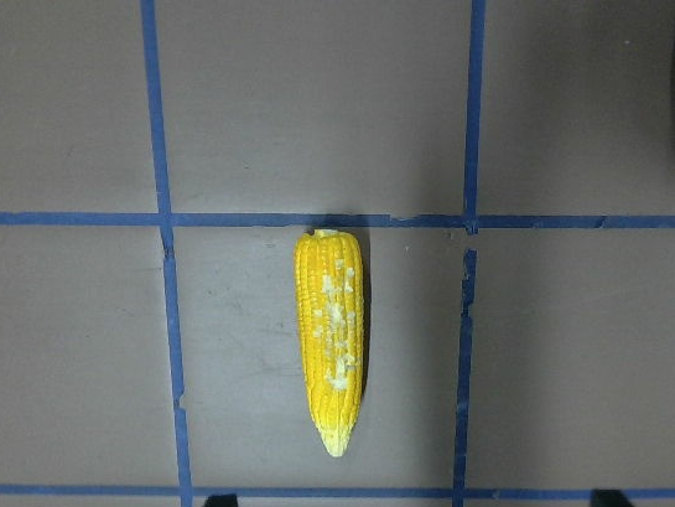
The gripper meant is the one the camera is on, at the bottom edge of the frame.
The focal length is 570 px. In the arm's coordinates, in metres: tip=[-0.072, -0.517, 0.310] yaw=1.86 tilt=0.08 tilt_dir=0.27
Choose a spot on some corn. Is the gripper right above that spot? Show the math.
Corn: at (327, 257)
Where the gripper would land: (383, 298)
Gap right in the picture ≈ -0.039 m
Gap up in the picture ≈ 0.040 m
Picture right, in the arm's axes = (cos(yaw), sin(yaw)) = (cos(1.86), sin(1.86)) = (-0.285, 0.958)
Picture up, in the arm's axes = (-sin(yaw), cos(yaw)) = (-0.958, -0.285)
Move = gap right × picture right + gap up × picture up = -0.039 × (-0.285, 0.958) + 0.040 × (-0.958, -0.285) = (-0.027, -0.049) m
Target = tip + move = (-0.072, -0.517) + (-0.027, -0.049) = (-0.099, -0.566) m
Distance to move = √((-0.027)² + (-0.049)²) = 0.056 m
Lined up (within 0.02 m)? 0.056 ≥ 0.02, so no
